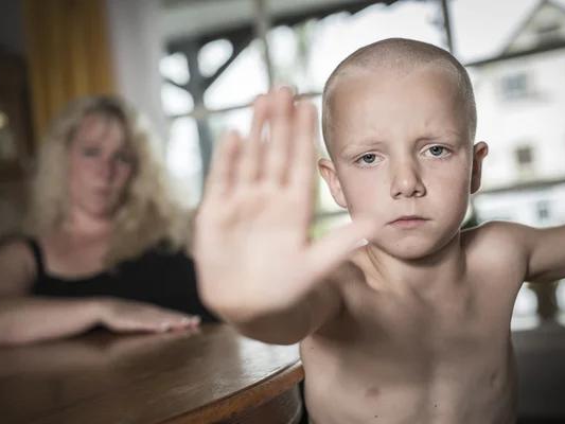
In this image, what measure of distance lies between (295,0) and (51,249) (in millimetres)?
2227

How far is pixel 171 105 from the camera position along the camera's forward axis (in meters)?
4.11

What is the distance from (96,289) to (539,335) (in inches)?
75.8

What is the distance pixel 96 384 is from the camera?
3.64 ft

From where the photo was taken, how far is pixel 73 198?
2.47 metres

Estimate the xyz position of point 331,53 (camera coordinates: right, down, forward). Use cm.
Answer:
(28, -91, 369)

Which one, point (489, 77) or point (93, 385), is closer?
point (93, 385)

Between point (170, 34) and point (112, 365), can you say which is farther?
point (170, 34)

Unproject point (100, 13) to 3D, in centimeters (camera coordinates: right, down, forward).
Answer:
(-109, -119, 385)

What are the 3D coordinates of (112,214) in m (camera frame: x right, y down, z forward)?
(-0.65, 0.01, 2.46)

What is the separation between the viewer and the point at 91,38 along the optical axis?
3890 mm

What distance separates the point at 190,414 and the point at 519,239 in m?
0.54

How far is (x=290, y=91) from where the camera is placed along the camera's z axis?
0.61 m

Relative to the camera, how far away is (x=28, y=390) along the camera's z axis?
113 centimetres

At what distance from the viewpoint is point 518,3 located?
10.5 ft

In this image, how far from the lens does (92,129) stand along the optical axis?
243cm

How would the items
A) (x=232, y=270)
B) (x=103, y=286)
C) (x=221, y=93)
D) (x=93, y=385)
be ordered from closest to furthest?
(x=232, y=270), (x=93, y=385), (x=103, y=286), (x=221, y=93)

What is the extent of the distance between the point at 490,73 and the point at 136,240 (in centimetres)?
200

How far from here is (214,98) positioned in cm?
404

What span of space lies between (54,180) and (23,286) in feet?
1.67

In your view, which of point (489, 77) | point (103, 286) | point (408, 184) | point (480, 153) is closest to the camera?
point (408, 184)

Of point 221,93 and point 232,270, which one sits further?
point 221,93

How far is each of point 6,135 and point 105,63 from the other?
778 mm
